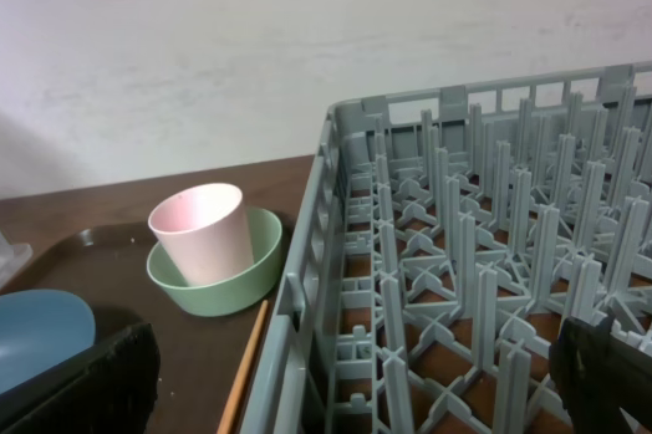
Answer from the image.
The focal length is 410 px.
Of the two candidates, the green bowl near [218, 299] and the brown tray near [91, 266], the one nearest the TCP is the green bowl.
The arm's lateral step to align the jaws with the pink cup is 115 millimeters to the left.
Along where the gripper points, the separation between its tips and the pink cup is 194 millimeters.
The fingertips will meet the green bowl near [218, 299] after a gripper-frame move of 103 millimeters to the left, 125 millimeters down and 186 millimeters forward.
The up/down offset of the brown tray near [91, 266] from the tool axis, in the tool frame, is 170 millimeters down.
